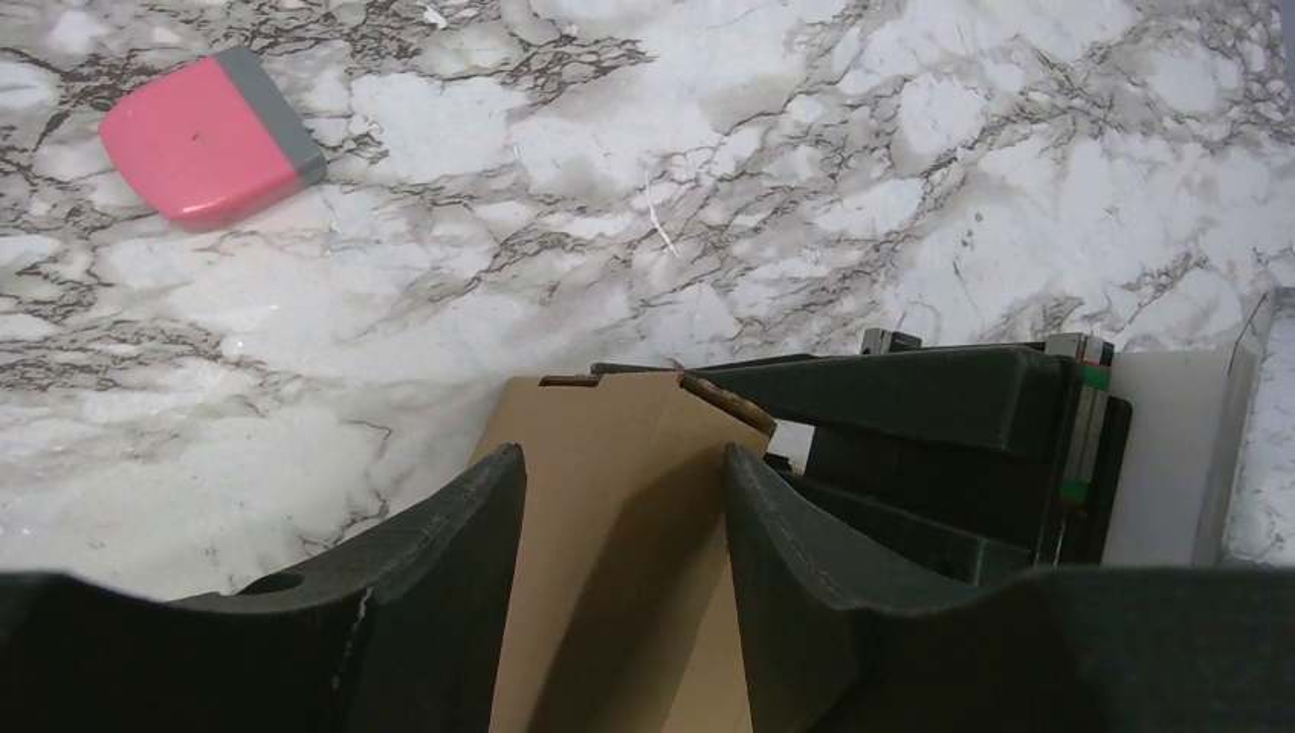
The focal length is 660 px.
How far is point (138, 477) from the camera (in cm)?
21.2
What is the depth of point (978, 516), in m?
0.141
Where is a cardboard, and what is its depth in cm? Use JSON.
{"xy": [622, 645], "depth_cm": 14.5}
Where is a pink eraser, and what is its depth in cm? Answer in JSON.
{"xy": [213, 151], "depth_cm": 20.3}
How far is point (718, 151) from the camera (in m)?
0.302
